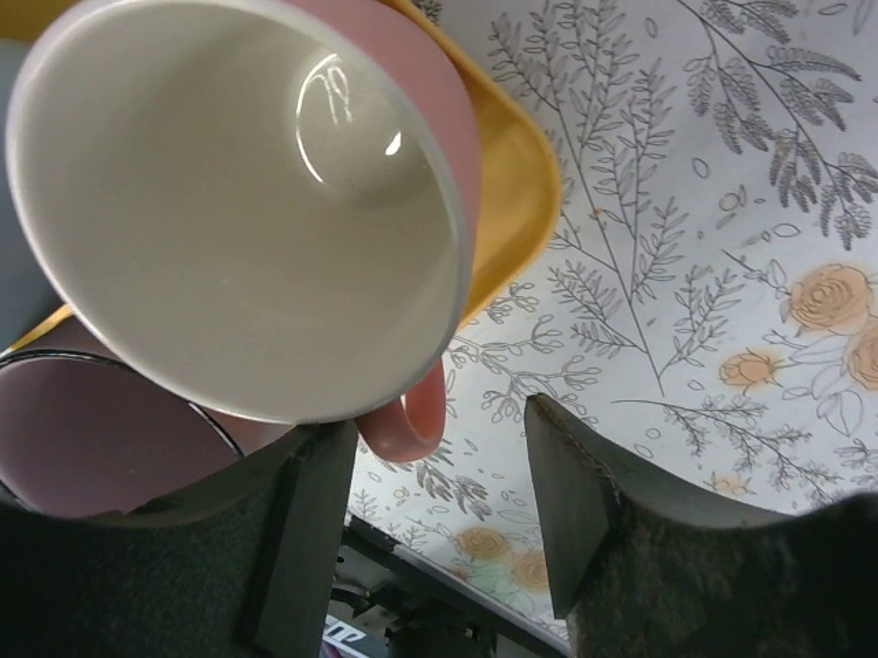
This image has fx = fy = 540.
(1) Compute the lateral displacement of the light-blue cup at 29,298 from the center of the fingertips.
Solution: 4.1 inches left
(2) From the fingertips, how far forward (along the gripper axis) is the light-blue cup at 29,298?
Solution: approx. 0.5 inches
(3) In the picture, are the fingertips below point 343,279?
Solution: yes
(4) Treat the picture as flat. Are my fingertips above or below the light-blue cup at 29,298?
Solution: below
